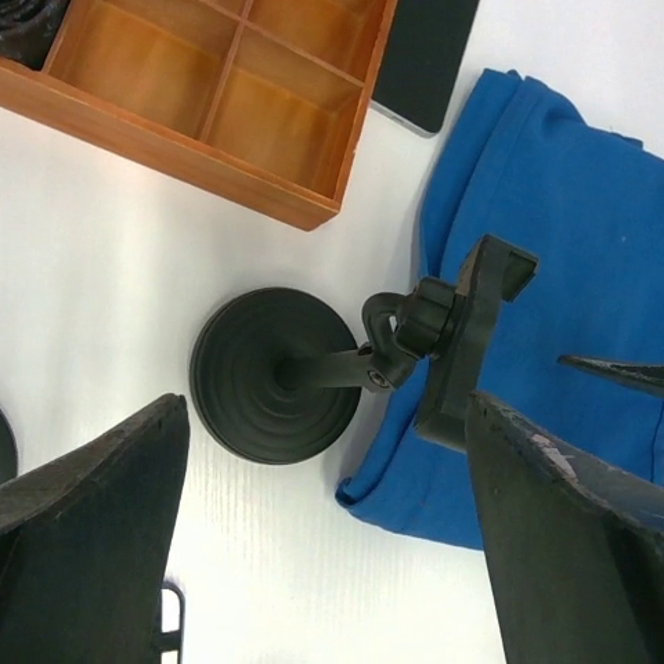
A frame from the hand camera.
Query: If the gripper moves 80 cm in the direction it points, is it still short of the black phone at (439, 42), or not?
Result: No.
Query: What's the depth of the blue cloth at (549, 183) in this frame in centimetres? Round it.
Result: Maybe 44 cm.
Query: How far does the black phone at (439, 42) sit to either side of the jaws in centimetres? Round it.
Result: Probably 9 cm to the right.
